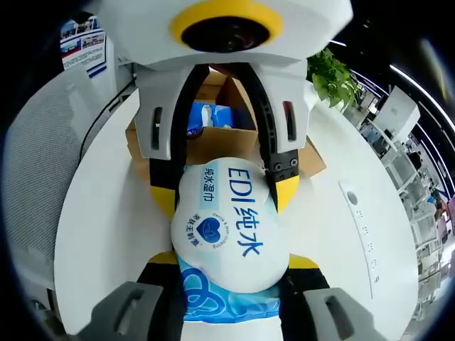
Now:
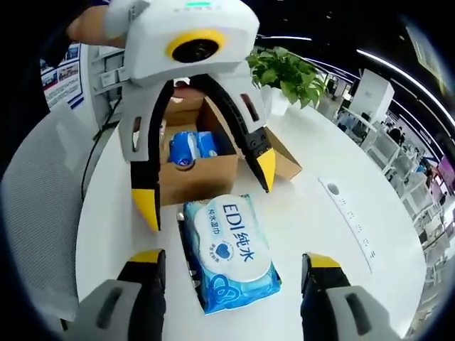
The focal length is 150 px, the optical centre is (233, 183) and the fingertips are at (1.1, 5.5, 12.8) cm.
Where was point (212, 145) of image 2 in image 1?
[229, 119]
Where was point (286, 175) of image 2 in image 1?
[308, 170]
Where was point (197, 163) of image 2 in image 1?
[206, 132]
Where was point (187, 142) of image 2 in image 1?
[200, 113]
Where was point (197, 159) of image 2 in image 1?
[207, 127]
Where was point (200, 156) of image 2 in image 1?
[212, 126]
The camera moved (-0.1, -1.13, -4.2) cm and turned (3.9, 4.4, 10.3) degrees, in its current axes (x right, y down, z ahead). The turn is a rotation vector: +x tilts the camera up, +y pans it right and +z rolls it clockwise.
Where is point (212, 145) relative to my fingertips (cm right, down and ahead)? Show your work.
In image 1: (229, 119)
Lens distortion: too large to triangulate
Estimated depth ≈ 27.8 cm
Right of the camera ≈ -4.0 cm
Down from the camera ≈ -7.3 cm
From the fingertips = (right, down, depth) - fingertips = (-4.0, -7.3, 27.8) - (1.1, 5.5, 12.8) = (-5.1, -12.8, 15.0) cm
Would closing now pinch that exact spot? no
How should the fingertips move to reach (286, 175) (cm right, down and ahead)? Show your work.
In image 1: (308, 170)
Lens distortion: small
Without the rotation = (308, 170) rotated by (-3.9, -4.4, -10.3) degrees = (291, 169)
Disparity in y = 169 - 175 = -6 px, too small to triangulate
Estimated depth ≈ 29.0 cm
Right of the camera ≈ 10.5 cm
Down from the camera ≈ -1.5 cm
From the fingertips = (right, down, depth) - fingertips = (10.5, -1.5, 29.0) - (1.1, 5.5, 12.8) = (9.4, -7.0, 16.2) cm
Would closing now pinch that exact spot? no
